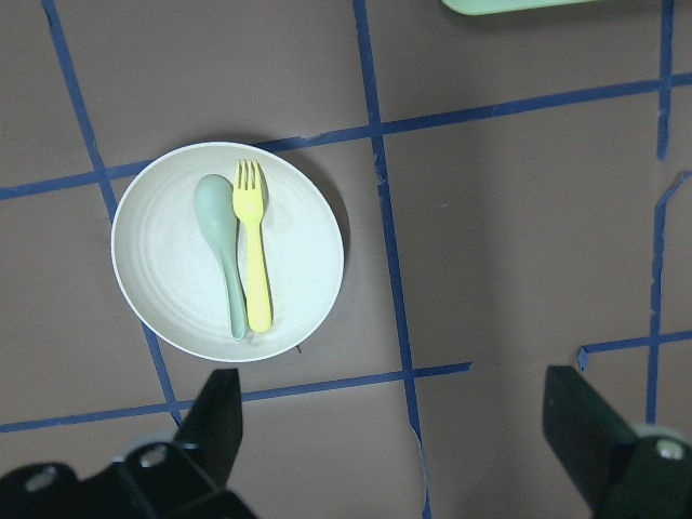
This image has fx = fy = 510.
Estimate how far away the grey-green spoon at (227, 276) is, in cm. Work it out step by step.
Real span ≈ 15.0 cm
Edges: (209, 175), (238, 338)
Span in pixels = √((238 − 209)² + (338 − 175)²) = 166 px
Distance = focal length × real span ÷ span in pixels = 510 × 15.0 ÷ 166 = 46.1 cm
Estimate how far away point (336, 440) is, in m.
0.523
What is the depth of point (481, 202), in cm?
44.5
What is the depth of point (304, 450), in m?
0.527
